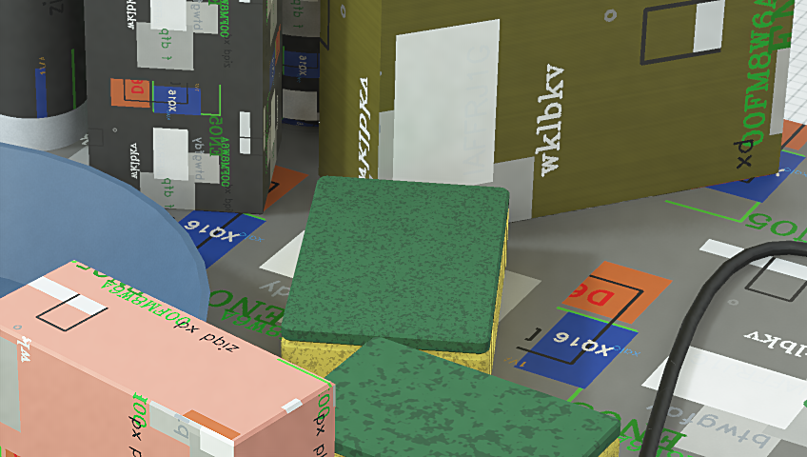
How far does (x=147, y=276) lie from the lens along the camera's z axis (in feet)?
3.520

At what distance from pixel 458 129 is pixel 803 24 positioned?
1.747 meters

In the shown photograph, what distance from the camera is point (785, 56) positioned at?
118.2cm

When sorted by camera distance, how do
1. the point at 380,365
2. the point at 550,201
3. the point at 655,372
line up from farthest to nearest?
the point at 550,201 > the point at 655,372 > the point at 380,365

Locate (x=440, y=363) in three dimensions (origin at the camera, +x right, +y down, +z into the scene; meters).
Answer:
(0.012, 0.045, 1.004)

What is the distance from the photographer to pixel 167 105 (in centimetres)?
114.9

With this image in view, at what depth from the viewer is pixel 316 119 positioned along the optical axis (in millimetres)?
1227

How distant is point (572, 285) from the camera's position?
3.704ft

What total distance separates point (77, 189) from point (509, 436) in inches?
8.76

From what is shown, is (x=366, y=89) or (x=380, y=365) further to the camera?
(x=366, y=89)

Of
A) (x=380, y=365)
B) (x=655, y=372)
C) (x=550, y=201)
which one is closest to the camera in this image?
(x=380, y=365)

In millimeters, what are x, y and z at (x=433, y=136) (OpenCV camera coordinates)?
(11, -35, 1135)

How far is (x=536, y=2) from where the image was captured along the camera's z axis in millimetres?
1124

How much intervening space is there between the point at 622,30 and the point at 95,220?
0.702 ft

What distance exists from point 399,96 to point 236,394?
41.4cm

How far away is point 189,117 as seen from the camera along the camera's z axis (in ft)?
3.776

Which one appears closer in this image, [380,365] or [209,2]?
[380,365]

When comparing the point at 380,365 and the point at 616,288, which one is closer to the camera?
the point at 380,365

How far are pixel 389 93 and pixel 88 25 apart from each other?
118 mm

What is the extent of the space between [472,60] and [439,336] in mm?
136

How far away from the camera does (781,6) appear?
117.0 cm

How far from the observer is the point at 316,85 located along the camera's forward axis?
47.99 inches

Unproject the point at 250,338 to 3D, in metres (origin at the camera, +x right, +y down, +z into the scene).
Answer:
(-0.055, 0.040, 1.090)
